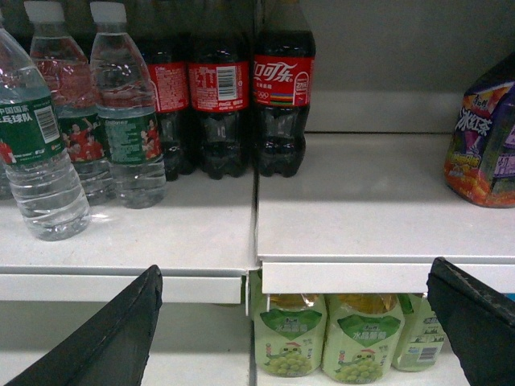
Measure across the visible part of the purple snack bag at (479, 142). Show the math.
Physical size ≈ 15.0 cm
Opposite edges: (479, 78), (479, 205)
Apparent size = 205 − 78 = 127 px
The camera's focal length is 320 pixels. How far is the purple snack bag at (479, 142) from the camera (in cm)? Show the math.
Distance from the camera = focal length × physical size / apparent size = 320 × 15.0 / 127 = 37.8 cm
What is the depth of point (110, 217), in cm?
38.1
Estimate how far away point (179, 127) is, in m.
0.43
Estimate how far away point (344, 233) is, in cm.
34.7
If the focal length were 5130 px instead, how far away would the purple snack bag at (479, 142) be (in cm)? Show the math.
Distance from the camera = focal length × physical size / apparent size = 5130 × 15.0 / 127 = 605.9 cm
